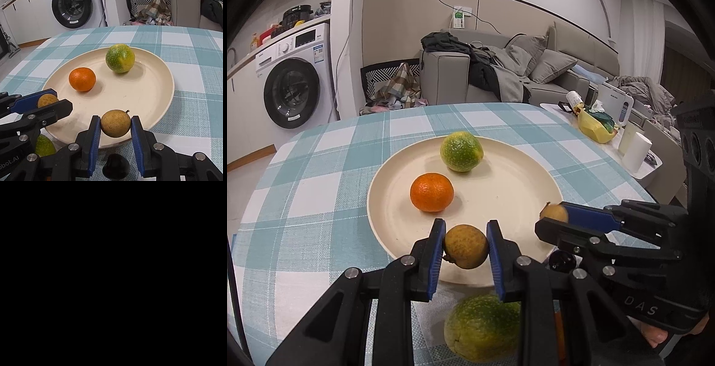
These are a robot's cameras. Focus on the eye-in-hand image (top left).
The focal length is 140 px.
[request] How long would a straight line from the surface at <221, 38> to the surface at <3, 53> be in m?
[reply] 2.794 metres.
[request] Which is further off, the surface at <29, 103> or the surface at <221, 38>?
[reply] The surface at <221, 38>.
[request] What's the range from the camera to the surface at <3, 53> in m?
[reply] 1.868 metres.
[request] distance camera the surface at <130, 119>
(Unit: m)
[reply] 0.114 metres.
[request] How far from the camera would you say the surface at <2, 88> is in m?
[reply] 0.317 metres.
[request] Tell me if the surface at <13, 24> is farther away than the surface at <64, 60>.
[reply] Yes.
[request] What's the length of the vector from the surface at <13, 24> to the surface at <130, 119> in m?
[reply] 2.598 metres.
